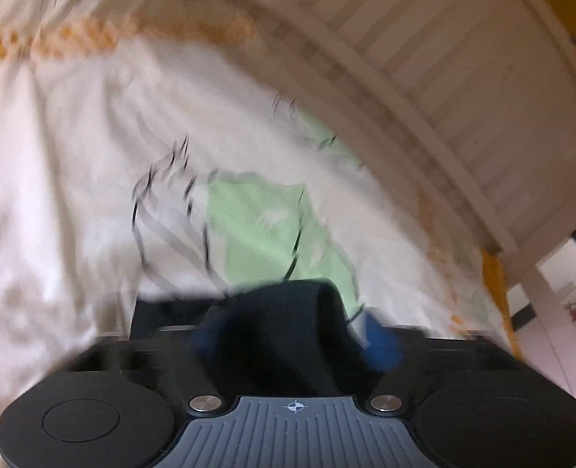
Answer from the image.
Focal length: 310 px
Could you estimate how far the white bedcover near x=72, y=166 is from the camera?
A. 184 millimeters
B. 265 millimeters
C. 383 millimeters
A
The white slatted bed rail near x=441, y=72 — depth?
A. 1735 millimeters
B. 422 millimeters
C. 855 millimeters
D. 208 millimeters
C
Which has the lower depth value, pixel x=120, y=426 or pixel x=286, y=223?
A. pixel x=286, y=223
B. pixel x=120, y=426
B
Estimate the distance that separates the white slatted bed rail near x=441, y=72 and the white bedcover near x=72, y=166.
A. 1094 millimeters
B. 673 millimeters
A
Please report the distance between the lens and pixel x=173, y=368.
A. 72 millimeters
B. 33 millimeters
A
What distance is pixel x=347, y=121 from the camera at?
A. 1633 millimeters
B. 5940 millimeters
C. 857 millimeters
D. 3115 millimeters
C
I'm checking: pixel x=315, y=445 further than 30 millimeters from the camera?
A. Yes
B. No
A
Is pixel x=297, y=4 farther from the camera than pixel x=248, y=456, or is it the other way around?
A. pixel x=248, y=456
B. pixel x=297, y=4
B
